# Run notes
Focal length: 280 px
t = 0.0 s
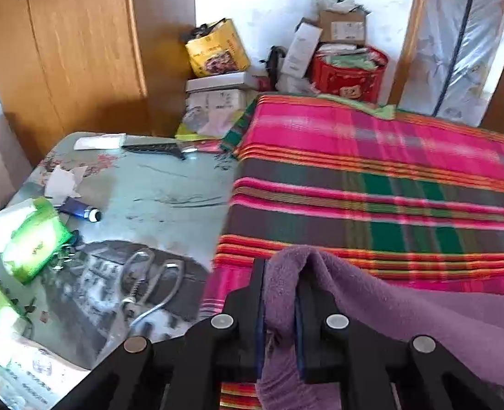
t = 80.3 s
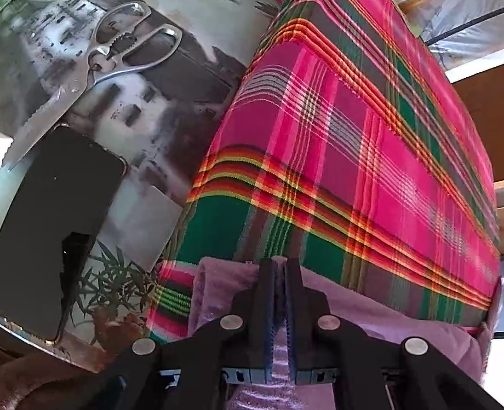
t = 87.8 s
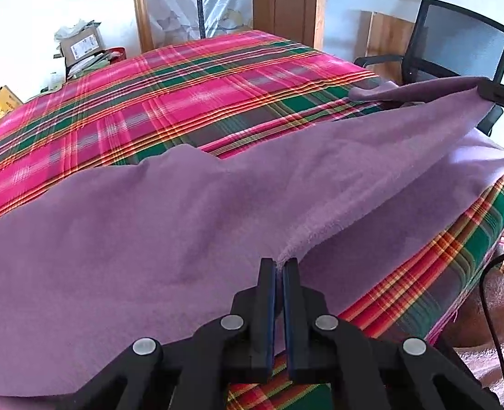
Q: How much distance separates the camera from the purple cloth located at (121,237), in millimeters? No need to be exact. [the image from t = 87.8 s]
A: about 210 millimetres
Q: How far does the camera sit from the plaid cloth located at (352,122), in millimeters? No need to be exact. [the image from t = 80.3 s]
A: about 203 millimetres
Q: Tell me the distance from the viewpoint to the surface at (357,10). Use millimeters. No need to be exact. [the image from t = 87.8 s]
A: about 1156 millimetres
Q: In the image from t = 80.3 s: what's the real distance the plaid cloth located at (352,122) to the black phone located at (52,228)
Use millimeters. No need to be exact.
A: about 249 millimetres
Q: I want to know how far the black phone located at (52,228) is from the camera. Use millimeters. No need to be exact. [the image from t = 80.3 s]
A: about 181 millimetres
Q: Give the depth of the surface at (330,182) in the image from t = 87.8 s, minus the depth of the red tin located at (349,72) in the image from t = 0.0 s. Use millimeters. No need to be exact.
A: -692 millimetres
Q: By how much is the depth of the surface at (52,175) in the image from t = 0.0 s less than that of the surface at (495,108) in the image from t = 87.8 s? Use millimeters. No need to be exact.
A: 169 millimetres
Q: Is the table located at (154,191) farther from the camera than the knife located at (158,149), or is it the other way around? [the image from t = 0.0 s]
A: the knife
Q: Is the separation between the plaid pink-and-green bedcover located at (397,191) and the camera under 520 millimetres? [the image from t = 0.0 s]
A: yep
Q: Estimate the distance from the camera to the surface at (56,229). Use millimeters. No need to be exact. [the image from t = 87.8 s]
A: about 211 millimetres
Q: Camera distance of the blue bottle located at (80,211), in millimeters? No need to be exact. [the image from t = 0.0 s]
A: about 438 millimetres
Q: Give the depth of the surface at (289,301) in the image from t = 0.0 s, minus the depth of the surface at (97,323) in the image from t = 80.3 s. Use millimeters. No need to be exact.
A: -98 millimetres
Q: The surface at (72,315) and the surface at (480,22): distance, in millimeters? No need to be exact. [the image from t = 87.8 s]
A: about 1323 millimetres
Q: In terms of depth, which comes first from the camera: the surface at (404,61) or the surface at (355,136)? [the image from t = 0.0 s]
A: the surface at (355,136)
